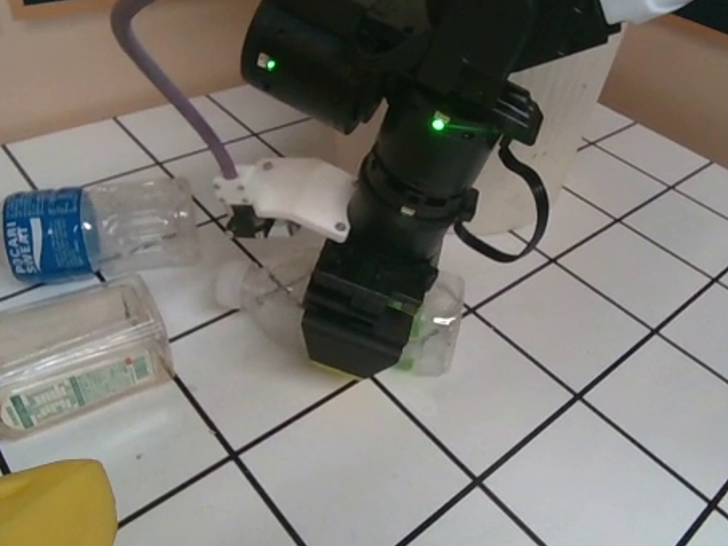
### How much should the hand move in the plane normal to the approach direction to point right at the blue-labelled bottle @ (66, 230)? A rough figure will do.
0.23 m left and 0.09 m down

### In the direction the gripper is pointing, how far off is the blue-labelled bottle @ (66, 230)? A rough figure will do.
about 0.31 m

